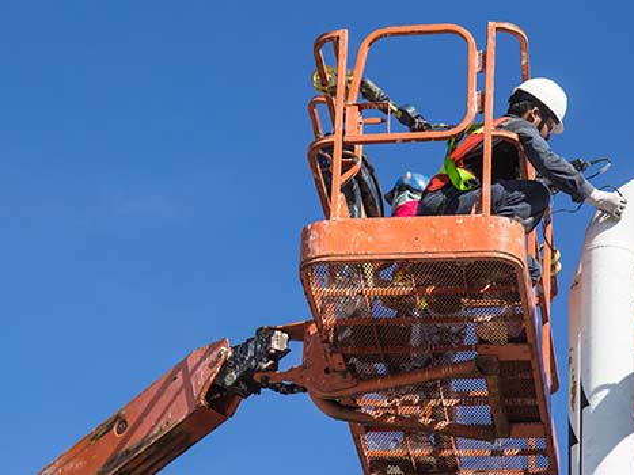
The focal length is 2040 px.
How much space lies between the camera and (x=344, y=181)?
13093 mm

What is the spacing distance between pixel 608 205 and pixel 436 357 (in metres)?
1.89

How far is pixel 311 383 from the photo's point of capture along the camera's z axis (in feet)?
45.4

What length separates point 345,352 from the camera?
1330cm

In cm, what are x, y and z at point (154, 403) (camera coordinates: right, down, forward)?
(-117, 120, 1464)

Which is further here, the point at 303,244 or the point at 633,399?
the point at 633,399

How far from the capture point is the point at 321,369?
13.8 metres

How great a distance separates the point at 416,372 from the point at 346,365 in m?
0.50

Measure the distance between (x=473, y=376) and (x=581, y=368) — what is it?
6.10 feet

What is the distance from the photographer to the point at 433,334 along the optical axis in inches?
513

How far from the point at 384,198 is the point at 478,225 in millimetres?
2108

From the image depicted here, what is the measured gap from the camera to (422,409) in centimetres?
1404

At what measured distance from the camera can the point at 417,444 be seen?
14646mm

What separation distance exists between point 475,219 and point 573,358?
3.45 meters

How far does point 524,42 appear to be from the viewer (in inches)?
562

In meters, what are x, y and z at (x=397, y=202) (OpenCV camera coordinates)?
(0.55, -0.24, 14.04)

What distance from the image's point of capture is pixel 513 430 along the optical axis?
557 inches

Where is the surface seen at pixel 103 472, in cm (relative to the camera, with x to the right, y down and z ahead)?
(-153, 169, 1464)

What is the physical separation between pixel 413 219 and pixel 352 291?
681 mm
